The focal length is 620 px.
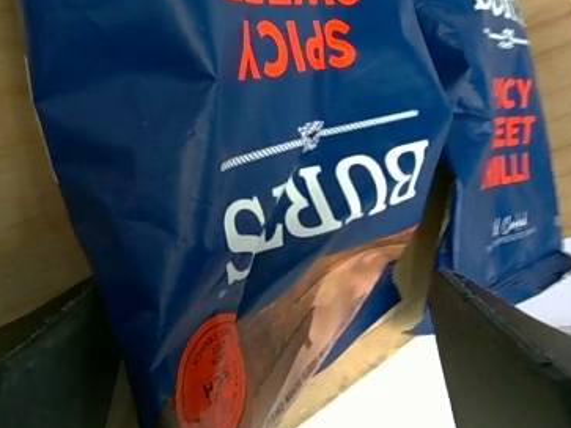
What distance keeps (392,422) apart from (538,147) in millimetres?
681

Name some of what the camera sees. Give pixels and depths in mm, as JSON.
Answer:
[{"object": "dark blue bag", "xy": [257, 103], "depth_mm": 138}]

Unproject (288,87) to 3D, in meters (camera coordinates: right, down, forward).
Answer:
(0.001, -0.031, 0.147)

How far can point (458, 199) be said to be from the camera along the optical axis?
0.214 m

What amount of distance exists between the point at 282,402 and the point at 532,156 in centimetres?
18.4

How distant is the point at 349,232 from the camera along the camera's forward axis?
0.557ft

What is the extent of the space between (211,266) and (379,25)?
0.088m

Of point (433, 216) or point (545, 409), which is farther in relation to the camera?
point (433, 216)

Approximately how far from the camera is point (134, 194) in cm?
11.6

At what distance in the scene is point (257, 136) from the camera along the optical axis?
0.453 feet

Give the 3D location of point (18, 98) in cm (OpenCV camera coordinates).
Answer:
(-6.3, -2.7, 14.4)

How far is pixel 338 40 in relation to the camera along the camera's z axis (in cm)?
16.0

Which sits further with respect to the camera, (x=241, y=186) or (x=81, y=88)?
(x=241, y=186)

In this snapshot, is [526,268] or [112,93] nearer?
[112,93]

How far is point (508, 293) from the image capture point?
26.2 centimetres

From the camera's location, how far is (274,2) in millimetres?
144

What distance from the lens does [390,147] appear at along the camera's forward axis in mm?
173

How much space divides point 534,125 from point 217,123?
20.4 centimetres
